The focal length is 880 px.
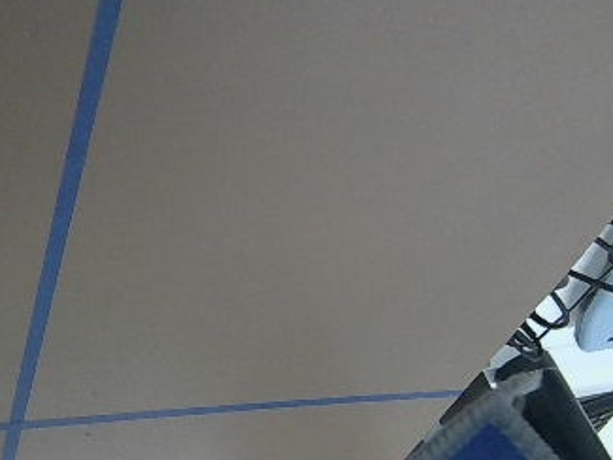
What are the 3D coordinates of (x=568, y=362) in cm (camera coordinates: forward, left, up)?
(107.2, -31.3, -16.0)

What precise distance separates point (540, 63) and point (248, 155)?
0.559 feet

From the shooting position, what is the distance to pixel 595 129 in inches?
22.39

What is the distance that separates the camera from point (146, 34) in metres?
0.40

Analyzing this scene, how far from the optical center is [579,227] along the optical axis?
651mm

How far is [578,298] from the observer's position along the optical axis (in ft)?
3.04

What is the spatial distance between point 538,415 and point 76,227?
0.66 meters

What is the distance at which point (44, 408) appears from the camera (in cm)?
60.5

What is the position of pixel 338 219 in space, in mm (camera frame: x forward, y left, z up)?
(553, -20, 6)

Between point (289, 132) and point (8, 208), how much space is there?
0.15 m

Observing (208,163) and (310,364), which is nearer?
(208,163)

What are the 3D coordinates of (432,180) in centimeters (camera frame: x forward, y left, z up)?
(55.3, -7.7, 3.0)

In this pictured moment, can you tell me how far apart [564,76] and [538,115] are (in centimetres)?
3.0

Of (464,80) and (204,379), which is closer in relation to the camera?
(464,80)

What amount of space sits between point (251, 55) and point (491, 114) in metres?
0.16

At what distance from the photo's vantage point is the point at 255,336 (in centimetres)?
62.4

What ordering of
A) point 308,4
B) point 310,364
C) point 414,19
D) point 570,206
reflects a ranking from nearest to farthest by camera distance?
point 308,4
point 414,19
point 570,206
point 310,364

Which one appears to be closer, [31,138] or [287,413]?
[31,138]

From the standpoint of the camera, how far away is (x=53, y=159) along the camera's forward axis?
0.44 metres

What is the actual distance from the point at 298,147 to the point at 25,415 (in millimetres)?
285

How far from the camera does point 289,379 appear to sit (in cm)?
68.7

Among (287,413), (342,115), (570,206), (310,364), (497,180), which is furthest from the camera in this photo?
(287,413)

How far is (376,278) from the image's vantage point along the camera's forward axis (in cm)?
61.7
